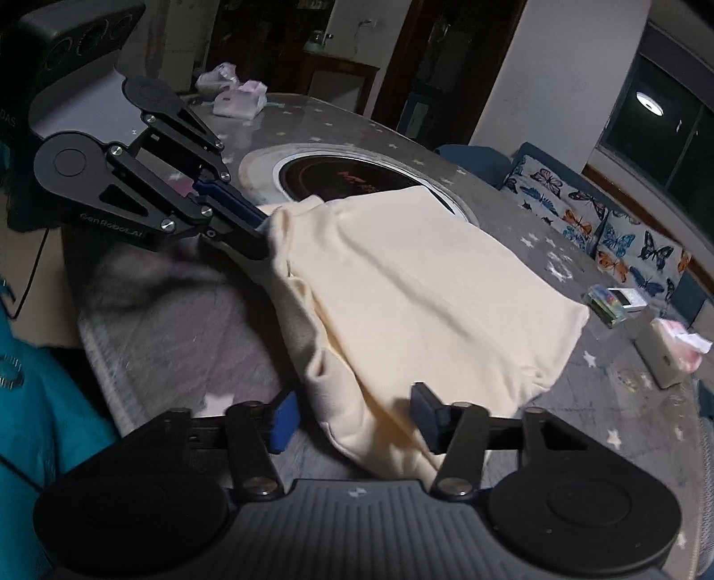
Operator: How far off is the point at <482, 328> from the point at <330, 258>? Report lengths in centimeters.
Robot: about 12.7 cm
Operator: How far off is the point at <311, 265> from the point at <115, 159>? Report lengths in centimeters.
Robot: about 14.7 cm
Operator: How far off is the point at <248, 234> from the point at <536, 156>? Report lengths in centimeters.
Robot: about 206.2 cm
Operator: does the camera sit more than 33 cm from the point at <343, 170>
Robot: yes
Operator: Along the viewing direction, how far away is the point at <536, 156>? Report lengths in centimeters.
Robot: about 164.4 cm
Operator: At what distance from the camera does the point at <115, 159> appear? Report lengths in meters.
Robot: about 0.117 m
